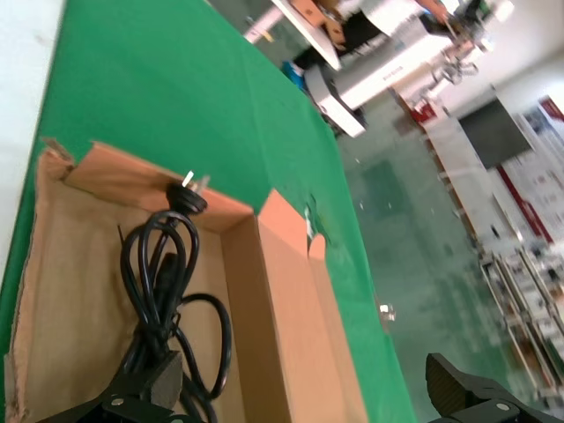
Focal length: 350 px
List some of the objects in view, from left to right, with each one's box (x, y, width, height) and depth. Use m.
1. white desk: [0, 0, 65, 286]; 0.314 m
2. open cardboard box: [4, 144, 363, 279]; 0.233 m
3. black power cord: [118, 183, 114, 240]; 0.277 m
4. white desk: [245, 0, 96, 70]; 1.218 m
5. white desk: [427, 118, 107, 138]; 6.093 m
6. black monitor: [459, 100, 72, 69]; 6.481 m
7. metal rack: [481, 249, 83, 150]; 5.306 m

